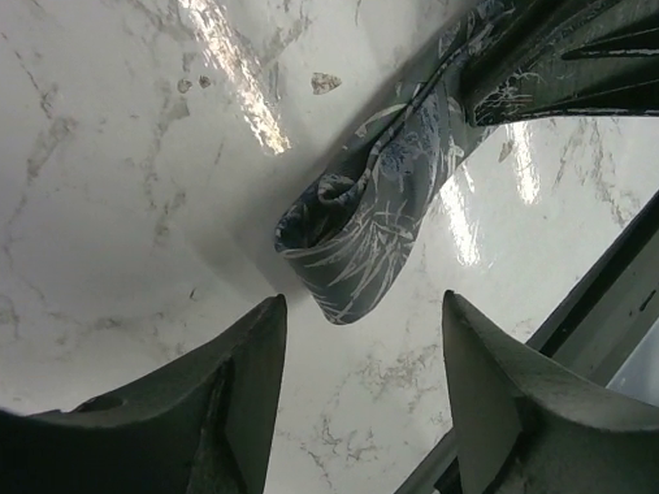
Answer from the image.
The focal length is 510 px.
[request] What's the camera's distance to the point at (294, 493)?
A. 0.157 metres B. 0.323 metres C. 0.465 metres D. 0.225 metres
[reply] D.
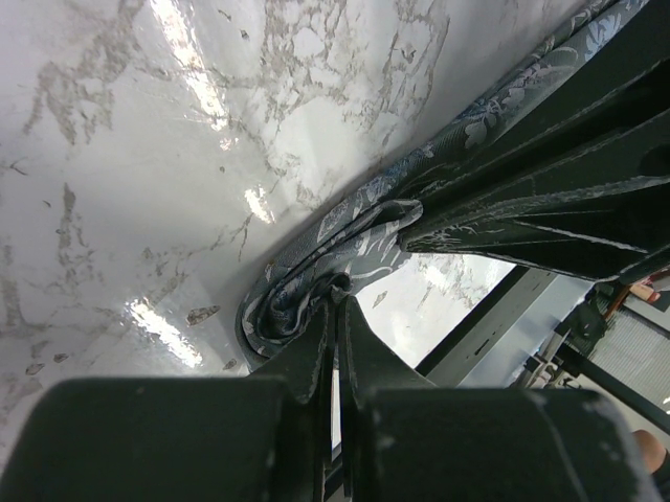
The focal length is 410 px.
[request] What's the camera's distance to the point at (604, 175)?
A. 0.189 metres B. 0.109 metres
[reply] B.
